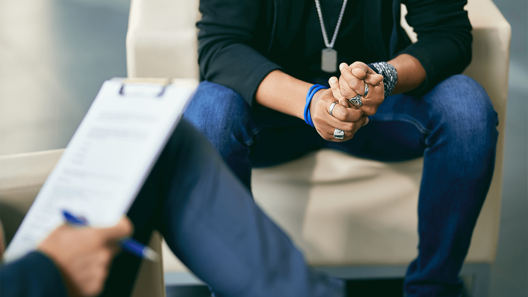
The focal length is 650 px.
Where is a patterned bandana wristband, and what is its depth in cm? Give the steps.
Pixel: (386, 75)
Edge pixels: (379, 62), (393, 89)
Apparent span = sqrt((393 - 379)^2 + (89 - 62)^2) = 30 px
Real span ≈ 5.4 cm
Distance from the camera = focal length * real span / apparent span = 650 * 5.4 / 30 = 117.0 cm
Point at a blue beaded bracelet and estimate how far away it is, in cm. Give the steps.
Pixel: (309, 100)
Edge pixels: (306, 123), (316, 84)
Apparent span = sqrt((316 - 306)^2 + (123 - 84)^2) = 40 px
Real span ≈ 7.0 cm
Distance from the camera = focal length * real span / apparent span = 650 * 7.0 / 40 = 113.8 cm
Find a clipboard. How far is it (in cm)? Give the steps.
Pixel: (106, 157)
Edge pixels: (8, 261), (176, 79)
Apparent span = sqrt((176 - 8)^2 + (261 - 79)^2) = 248 px
Real span ≈ 30.4 cm
Distance from the camera = focal length * real span / apparent span = 650 * 30.4 / 248 = 79.7 cm
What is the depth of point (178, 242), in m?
0.873
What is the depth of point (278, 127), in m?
1.229
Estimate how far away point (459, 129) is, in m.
1.119
